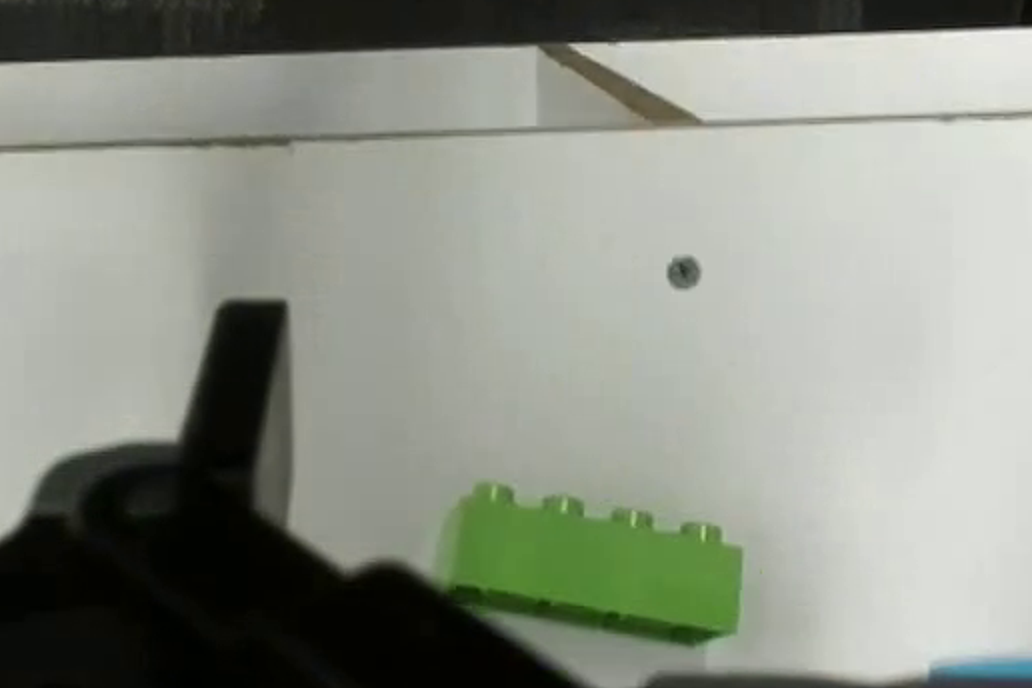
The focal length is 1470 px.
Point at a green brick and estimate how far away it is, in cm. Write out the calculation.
Pixel: (599, 565)
Edge pixels: (440, 536), (741, 593)
Span in the image = sqrt((741 - 440)^2 + (593 - 536)^2) = 306 px
Actual span ≈ 6.6 cm
Distance from the camera = focal length * actual span / span in the image = 1470 * 6.6 / 306 = 31.7 cm
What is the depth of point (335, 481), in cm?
33.8
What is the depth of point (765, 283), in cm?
33.1
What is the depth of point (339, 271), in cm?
33.1
